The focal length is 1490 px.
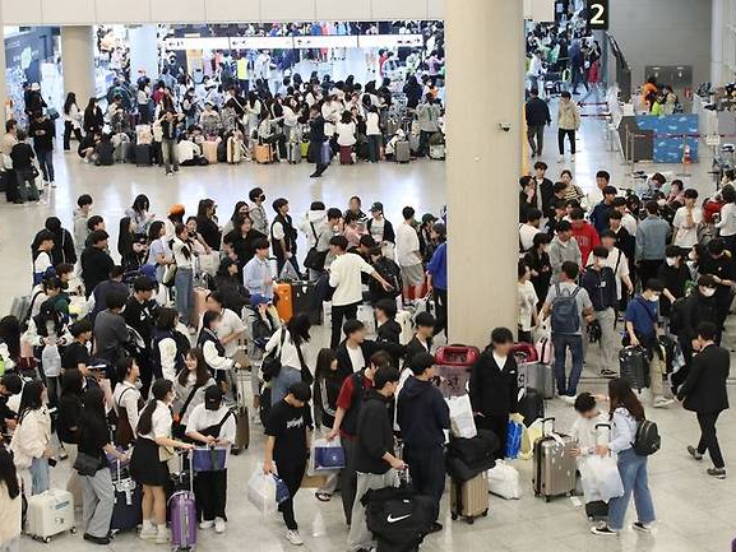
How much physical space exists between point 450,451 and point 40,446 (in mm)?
3182

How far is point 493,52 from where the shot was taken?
14.2 m

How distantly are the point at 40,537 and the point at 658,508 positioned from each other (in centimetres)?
493

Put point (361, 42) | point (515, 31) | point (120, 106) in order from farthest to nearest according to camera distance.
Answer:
point (361, 42) → point (120, 106) → point (515, 31)

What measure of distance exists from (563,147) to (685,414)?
51.4 ft

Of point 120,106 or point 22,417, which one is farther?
point 120,106

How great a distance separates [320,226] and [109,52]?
27717 millimetres

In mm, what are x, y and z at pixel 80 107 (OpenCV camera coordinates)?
(-6448, -3783, 33413)

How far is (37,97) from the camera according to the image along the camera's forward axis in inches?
1227

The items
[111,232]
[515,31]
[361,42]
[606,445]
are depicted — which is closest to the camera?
[606,445]

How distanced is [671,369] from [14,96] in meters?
25.3

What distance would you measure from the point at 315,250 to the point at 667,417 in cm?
521

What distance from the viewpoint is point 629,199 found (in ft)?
61.5

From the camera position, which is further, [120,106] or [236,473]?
[120,106]

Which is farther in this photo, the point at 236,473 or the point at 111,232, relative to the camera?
the point at 111,232

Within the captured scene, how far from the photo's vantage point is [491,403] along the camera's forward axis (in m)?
12.4

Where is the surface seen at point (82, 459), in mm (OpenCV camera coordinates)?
(-2184, 1404, 11367)

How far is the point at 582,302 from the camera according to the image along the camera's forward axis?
14321 mm

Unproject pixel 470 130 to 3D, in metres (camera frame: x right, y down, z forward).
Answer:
(0.98, -1.40, 14.35)

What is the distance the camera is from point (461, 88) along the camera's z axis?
14.3m

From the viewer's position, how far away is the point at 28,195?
26133mm

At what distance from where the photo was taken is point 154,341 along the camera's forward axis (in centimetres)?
1324

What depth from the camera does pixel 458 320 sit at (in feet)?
48.5
